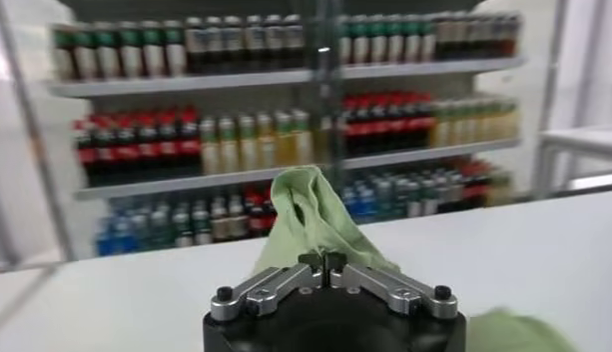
depth to the spot at (466, 27)	1.43 m
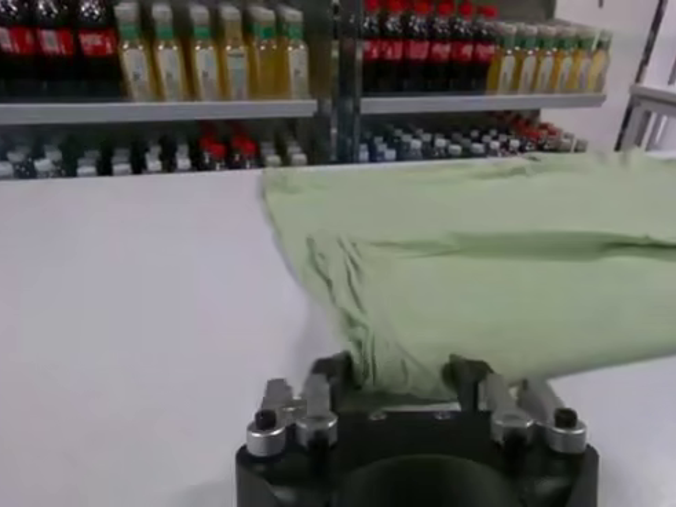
depth to the shirt at pixel (539, 261)	0.33 m
